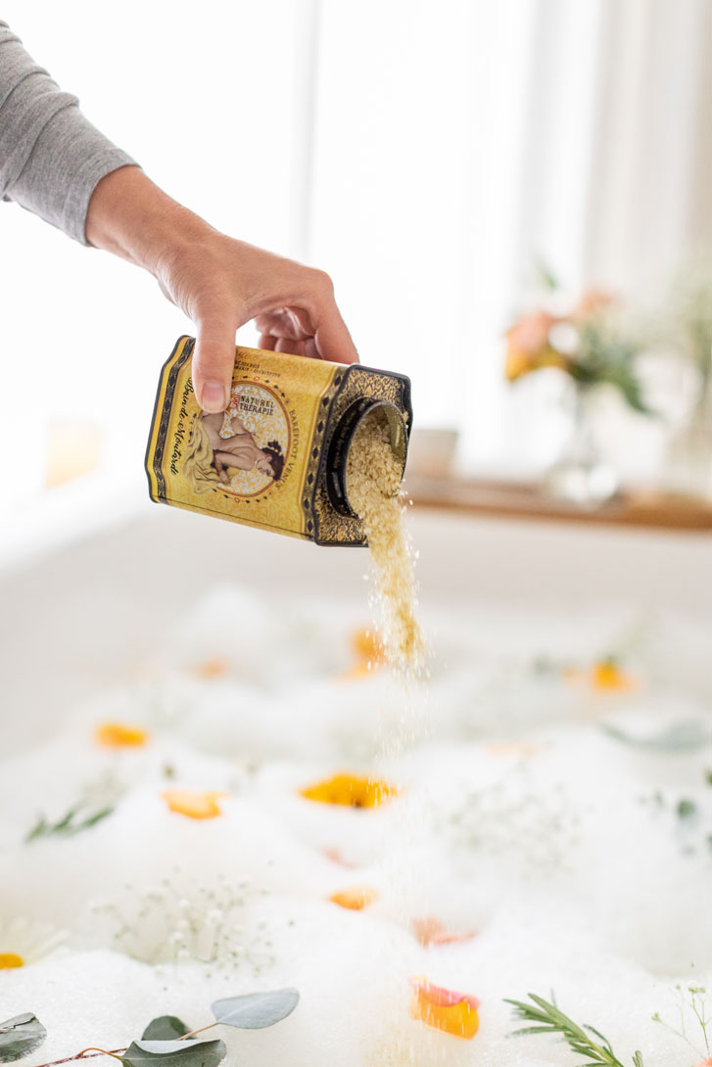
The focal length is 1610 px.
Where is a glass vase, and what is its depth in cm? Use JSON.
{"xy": [581, 459], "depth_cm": 164.9}
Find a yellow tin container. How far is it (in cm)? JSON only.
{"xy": [270, 441], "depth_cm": 85.3}
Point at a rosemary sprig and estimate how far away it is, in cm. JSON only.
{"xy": [68, 822], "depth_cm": 104.4}
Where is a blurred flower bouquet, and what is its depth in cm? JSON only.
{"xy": [589, 369], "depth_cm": 163.3}
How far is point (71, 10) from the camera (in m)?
1.642
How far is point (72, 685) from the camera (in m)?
1.276
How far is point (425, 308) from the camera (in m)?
2.217
